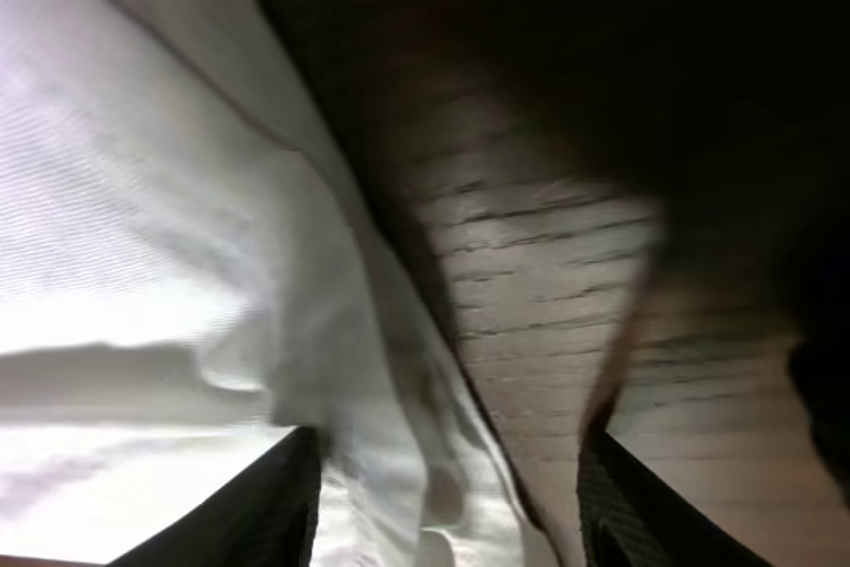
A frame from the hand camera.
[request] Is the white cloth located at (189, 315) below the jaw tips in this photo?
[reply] no
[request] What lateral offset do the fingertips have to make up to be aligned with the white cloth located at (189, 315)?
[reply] 42 mm to the left
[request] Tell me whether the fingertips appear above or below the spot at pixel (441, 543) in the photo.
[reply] above
